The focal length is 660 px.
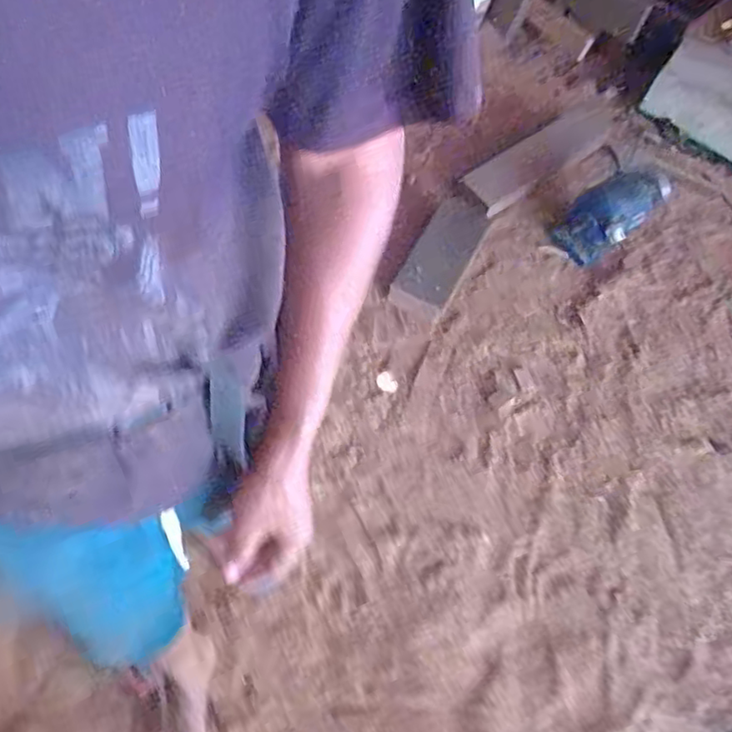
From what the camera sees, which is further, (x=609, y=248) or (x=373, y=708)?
(x=609, y=248)

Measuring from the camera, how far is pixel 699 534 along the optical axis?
1264mm

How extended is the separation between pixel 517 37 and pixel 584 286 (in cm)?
76.7

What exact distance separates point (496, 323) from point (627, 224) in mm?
351

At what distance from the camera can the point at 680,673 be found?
3.906 ft

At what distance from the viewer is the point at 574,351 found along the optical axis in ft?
4.80

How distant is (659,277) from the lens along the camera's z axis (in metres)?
1.52

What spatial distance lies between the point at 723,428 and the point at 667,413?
0.10 m

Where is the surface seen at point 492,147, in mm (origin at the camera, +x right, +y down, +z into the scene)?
(307, -546, 1635)

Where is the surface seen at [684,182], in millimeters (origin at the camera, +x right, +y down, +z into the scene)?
(864, -510, 1866)

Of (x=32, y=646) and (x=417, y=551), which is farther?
(x=417, y=551)

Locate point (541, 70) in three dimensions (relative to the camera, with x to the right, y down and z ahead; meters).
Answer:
(0.462, -0.792, 1.759)

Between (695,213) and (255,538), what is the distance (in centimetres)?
171.9

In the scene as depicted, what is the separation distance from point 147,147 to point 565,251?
145.6 centimetres

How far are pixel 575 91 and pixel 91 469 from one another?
5.645ft

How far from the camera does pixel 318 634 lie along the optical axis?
1.16 metres

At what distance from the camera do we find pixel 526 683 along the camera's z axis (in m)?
1.15

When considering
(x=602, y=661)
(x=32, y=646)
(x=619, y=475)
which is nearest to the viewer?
(x=32, y=646)

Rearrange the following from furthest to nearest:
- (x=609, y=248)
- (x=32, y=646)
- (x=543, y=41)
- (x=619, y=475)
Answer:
1. (x=543, y=41)
2. (x=609, y=248)
3. (x=619, y=475)
4. (x=32, y=646)

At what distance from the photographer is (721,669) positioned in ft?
3.92

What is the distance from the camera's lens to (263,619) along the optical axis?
114.8 cm

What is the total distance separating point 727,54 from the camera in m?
1.61

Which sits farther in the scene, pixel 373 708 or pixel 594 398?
pixel 594 398
